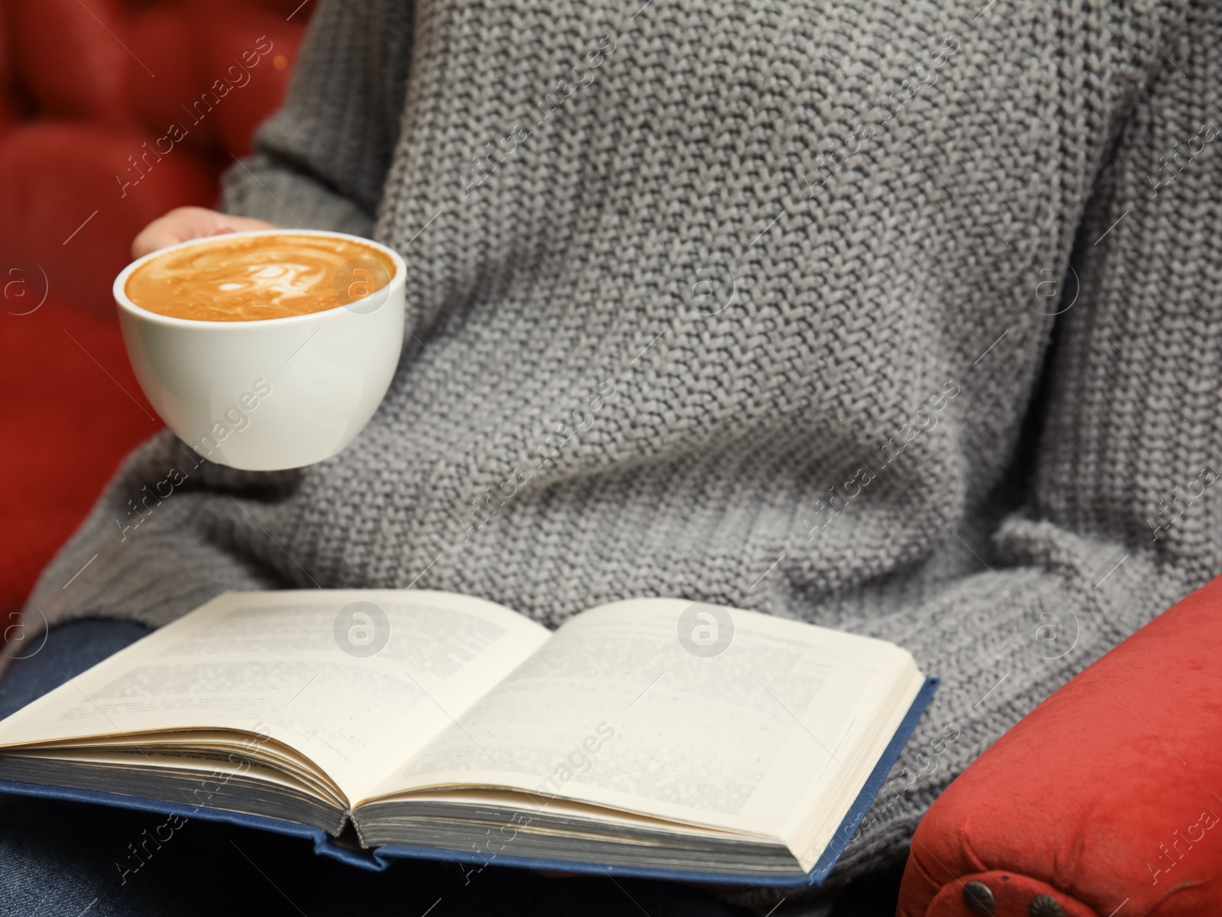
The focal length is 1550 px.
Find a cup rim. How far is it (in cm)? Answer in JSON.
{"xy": [249, 323], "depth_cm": 47.6}
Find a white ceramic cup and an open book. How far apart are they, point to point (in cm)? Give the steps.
White ceramic cup: at (268, 370), depth: about 48.7 cm
Open book: at (483, 735), depth: about 51.0 cm
Offset across the image: about 13.6 cm
Depth offset = 51.0 - 48.7 = 2.3 cm
Straight-line distance = sqrt(offset across the image^2 + depth offset^2) = sqrt(13.6^2 + 2.3^2) = 13.8 cm
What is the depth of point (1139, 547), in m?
0.626
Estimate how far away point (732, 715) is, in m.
0.512
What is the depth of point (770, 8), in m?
0.590
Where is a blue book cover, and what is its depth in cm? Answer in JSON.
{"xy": [473, 857], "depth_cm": 47.3}
